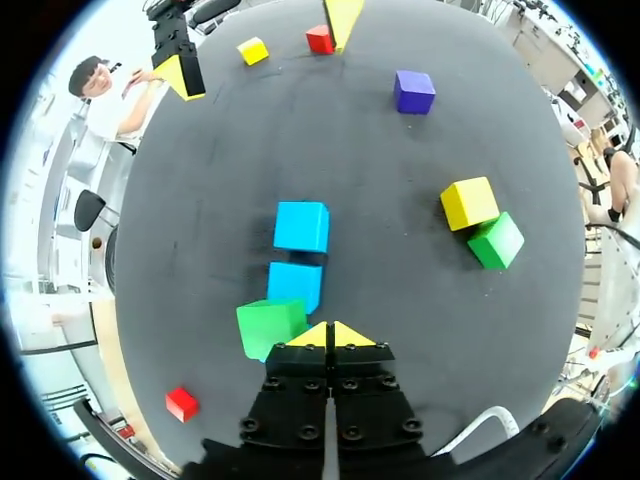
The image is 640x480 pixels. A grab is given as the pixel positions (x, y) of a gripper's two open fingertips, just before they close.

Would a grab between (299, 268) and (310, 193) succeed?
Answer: No

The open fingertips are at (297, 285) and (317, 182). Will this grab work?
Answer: No

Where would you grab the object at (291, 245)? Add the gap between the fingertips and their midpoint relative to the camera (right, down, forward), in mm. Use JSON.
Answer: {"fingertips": [[274, 230], [343, 231]], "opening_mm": 53, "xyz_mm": [-16, -10, 154]}

